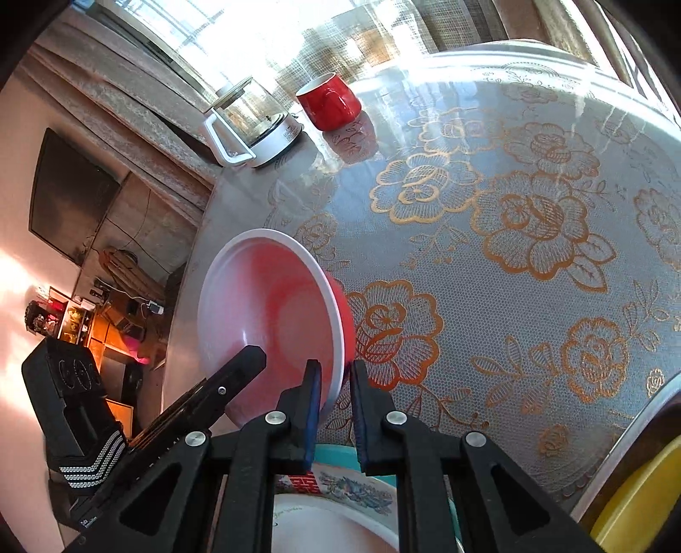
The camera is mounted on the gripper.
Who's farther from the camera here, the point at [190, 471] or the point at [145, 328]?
point at [145, 328]
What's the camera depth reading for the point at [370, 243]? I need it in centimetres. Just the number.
22.6
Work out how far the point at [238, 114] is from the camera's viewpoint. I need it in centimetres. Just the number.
36.1
